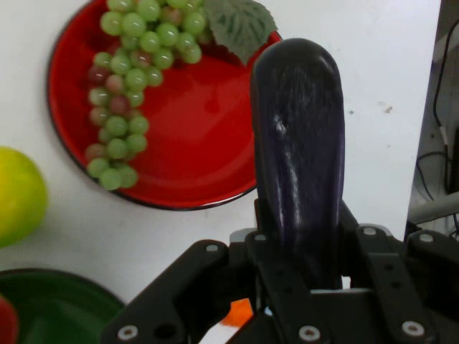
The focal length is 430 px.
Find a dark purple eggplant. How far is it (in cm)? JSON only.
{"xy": [297, 135], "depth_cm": 16.2}
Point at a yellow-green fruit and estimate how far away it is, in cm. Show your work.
Pixel: (18, 193)
Opposite edges: (24, 153), (24, 237)
Size in the image = 237 - 153 = 84 px
Real size ≈ 6.5 cm
Depth = focal length · real size / size in the image = 430 · 6.5 / 84 = 33.3 cm
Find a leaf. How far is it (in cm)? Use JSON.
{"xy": [240, 25], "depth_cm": 42.7}
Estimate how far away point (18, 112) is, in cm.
39.1
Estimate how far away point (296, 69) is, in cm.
16.3
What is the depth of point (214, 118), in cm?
43.0
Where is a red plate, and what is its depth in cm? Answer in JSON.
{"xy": [193, 135], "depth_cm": 41.9}
